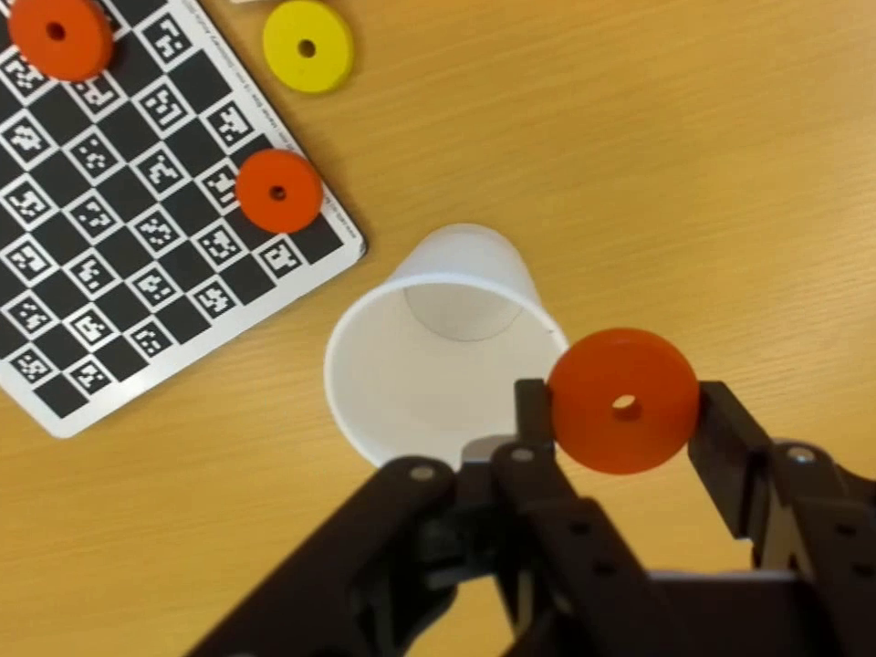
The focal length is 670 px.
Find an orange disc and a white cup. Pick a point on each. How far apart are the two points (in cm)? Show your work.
Orange disc: pixel (604, 383), depth ≈ 16.1 cm
White cup: pixel (435, 365), depth ≈ 31.8 cm
Difference across the image ≈ 5.6 cm
Depth difference = 31.8 - 16.1 = 15.7 cm
Distance = √(difference across the image² + depth difference²) = √(5.6² + 15.7²) = 16.7 cm
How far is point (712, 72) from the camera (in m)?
0.29
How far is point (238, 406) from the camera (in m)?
0.37
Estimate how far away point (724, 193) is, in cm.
31.3
